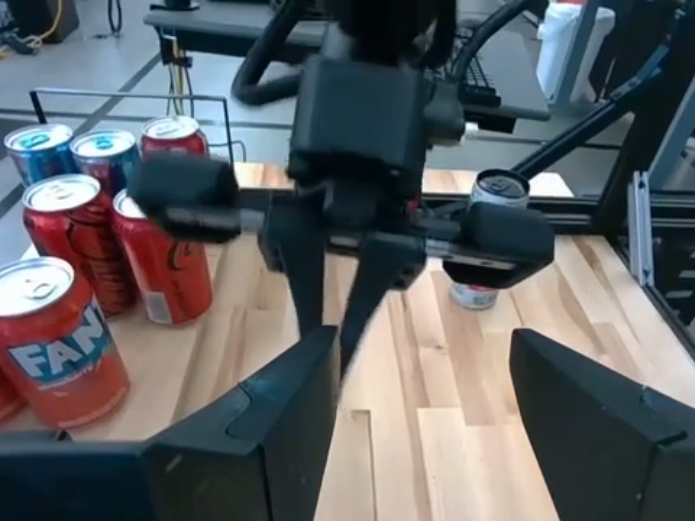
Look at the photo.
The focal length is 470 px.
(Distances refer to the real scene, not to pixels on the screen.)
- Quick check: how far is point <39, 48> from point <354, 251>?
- Looks like 444.1 centimeters.
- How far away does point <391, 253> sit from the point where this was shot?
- Close to 19.9 centimeters.
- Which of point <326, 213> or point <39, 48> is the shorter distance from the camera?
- Point <326, 213> is nearer the lens.
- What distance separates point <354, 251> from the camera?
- Maybe 21.4 centimeters.
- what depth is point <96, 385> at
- Roughly 34.5 centimeters.
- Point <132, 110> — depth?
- 294.6 centimeters from the camera.
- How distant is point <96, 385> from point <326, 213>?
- ~24.7 centimeters
